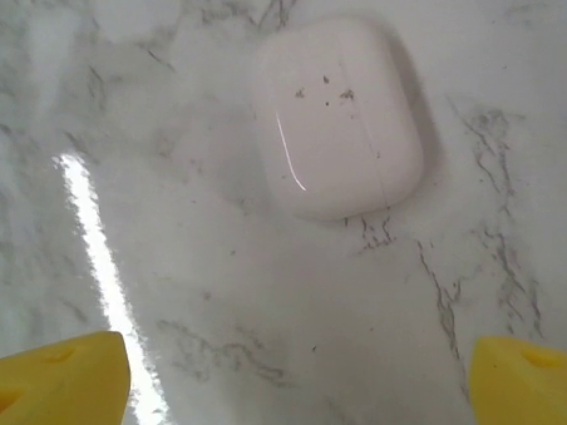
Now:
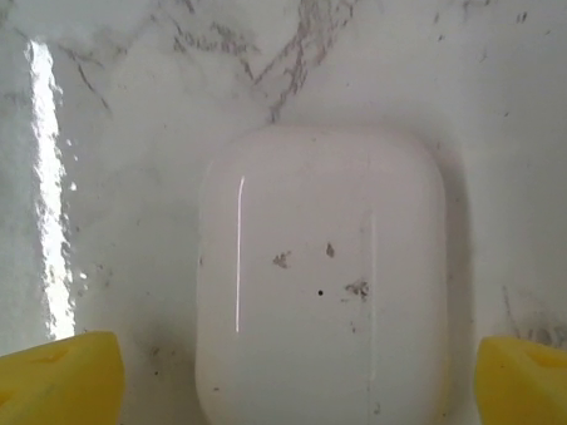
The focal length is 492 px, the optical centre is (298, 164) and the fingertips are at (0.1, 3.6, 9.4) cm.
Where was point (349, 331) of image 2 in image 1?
[349, 118]
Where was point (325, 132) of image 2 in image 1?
[305, 27]
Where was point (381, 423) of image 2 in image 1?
[383, 164]
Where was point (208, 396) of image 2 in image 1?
[279, 185]
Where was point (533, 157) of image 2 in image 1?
[442, 17]
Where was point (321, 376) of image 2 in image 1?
[341, 147]
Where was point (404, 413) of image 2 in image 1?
[396, 157]
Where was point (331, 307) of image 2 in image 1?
[336, 109]
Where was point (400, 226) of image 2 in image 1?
[362, 57]
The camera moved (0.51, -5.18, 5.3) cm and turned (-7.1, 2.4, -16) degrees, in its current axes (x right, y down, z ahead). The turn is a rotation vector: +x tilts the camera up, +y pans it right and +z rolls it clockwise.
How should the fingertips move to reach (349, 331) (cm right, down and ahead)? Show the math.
In image 1: (349, 118)
Lens distortion: small
Without the rotation = (349, 118) rotated by (7.1, -2.4, 16) degrees = (349, 70)
Parallax in y = 70 - 331 = -261 px
Pixels from centre = 70 - 164 = -94 px
Depth = (focal length · move down - pixels from centre · move ahead) / parallax = (492 · (-5.18) - (-94) · 5.3) / (-261) = (-2548.56 - (-498.2)) / (-261) = -2050.36 / (-261) = 7.9 cm
Right of the camera = (x - centre x) · depth / focal length = (349 - 298) · 7.9 / 492 = 0.8 cm
Down from the camera = (y - centre y) · depth / focal length = (331 - 164) · 7.9 / 492 = 2.7 cm
From the fingertips = (right, down, depth) - fingertips = (0.8, 2.7, 7.9) - (0.1, 3.6, 9.4) = (0.7, -0.9, -1.5) cm
Between the fingers? maybe
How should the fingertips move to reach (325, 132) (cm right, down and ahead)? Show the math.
In image 1: (305, 27)
Lens distortion: small
Without the rotation = (305, 27) rotated by (7.1, -2.4, 16) degrees = (332, -36)
Parallax in y = -36 - 132 = -168 px
Pixels from centre = -36 - 164 = -200 px
Depth = (focal length · move down - pixels from centre · move ahead) / parallax = (492 · (-5.18) - (-200) · 5.3) / (-168) = (-2548.56 - (-1060)) / (-168) = -1488.56 / (-168) = 8.9 cm
Right of the camera = (x - centre x) · depth / focal length = (325 - 298) · 8.9 / 492 = 0.5 cm
Down from the camera = (y - centre y) · depth / focal length = (132 - 164) · 8.9 / 492 = -0.6 cm
From the fingertips = (right, down, depth) - fingertips = (0.5, -0.6, 8.9) - (0.1, 3.6, 9.4) = (0.4, -4.2, -0.5) cm
Between the fingers? no
